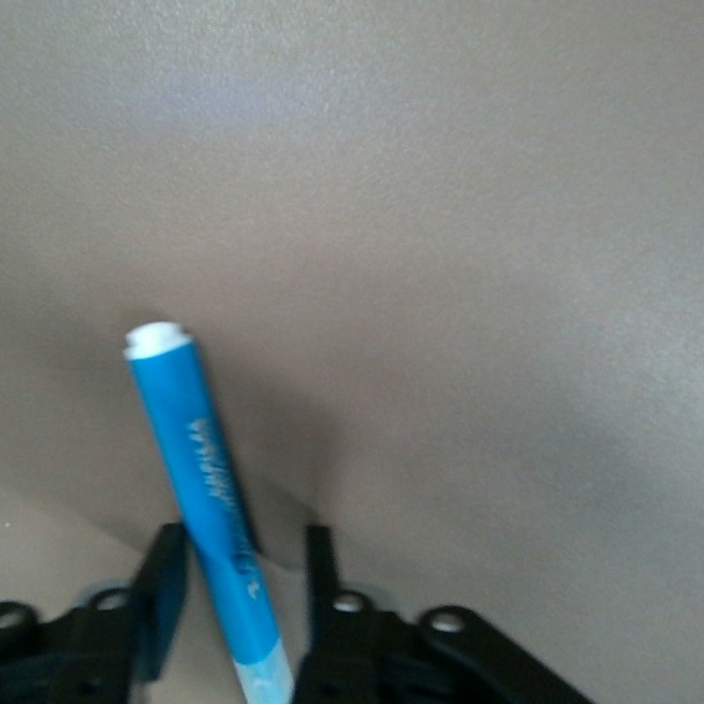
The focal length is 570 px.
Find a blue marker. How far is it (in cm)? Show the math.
Position in the image: (160, 352)
Endpoints: (186, 524), (241, 505)
Apparent size = √((241 - 186)² + (524 - 505)²) = 58 px
Real size ≈ 1.4 cm
Distance from the camera = focal length × real size / apparent size = 570 × 1.4 / 58 = 13.8 cm
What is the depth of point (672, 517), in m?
0.144
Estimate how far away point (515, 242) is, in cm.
12.8
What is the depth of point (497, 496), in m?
0.146
